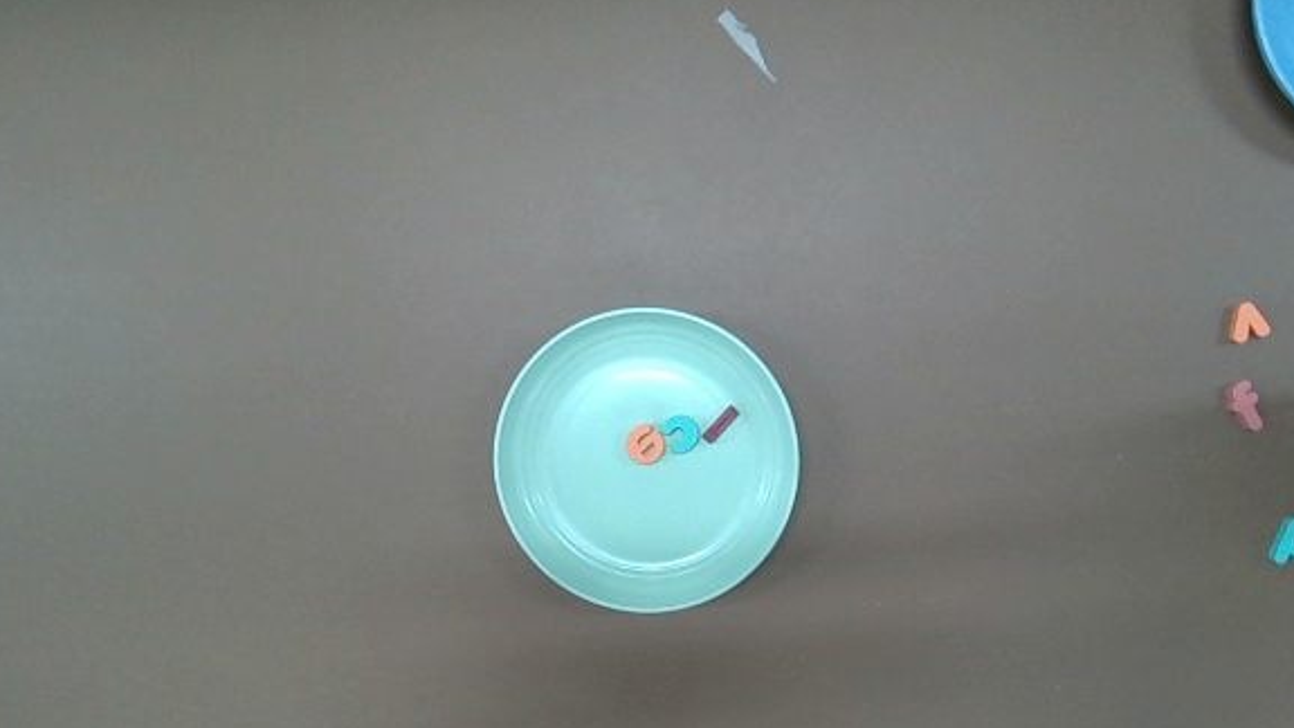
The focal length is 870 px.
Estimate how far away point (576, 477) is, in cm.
58.1
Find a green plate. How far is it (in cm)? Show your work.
Location: (657, 535)
Edge pixels: (647, 308), (647, 612)
Span in the image = 612 - 308 = 304 px
Real span ≈ 19.8 cm
Depth = focal length × real span / span in the image = 870 × 19.8 / 304 = 56.7 cm
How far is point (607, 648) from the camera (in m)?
0.60
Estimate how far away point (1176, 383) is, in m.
0.56
